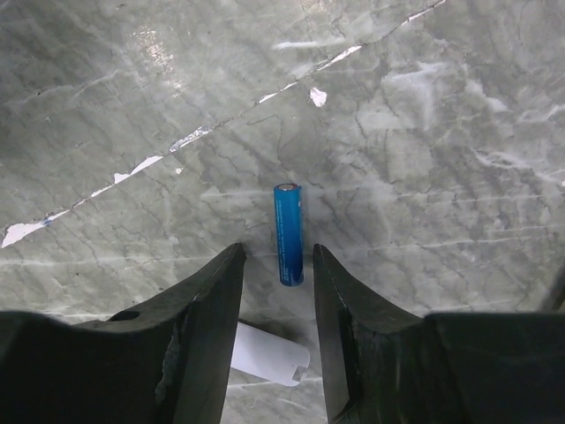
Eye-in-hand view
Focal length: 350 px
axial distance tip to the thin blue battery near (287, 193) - 11 millimeters
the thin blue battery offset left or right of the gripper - Right by 5 millimeters
